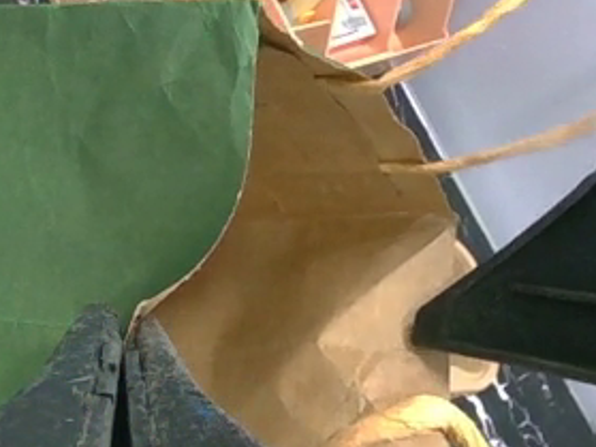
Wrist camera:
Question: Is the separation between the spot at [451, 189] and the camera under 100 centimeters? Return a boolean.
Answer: True

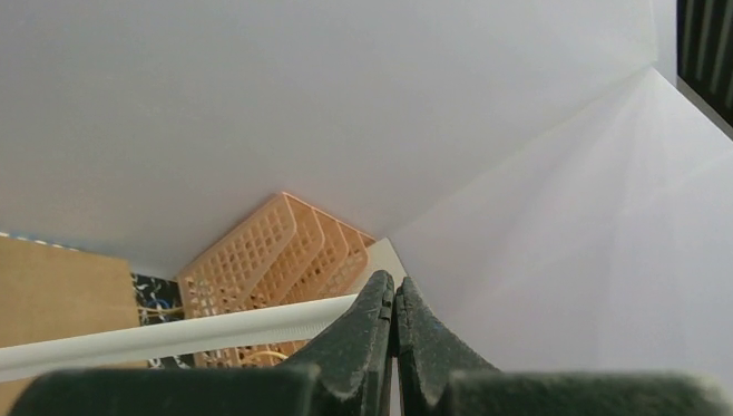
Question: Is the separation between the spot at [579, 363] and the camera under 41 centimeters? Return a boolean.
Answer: False

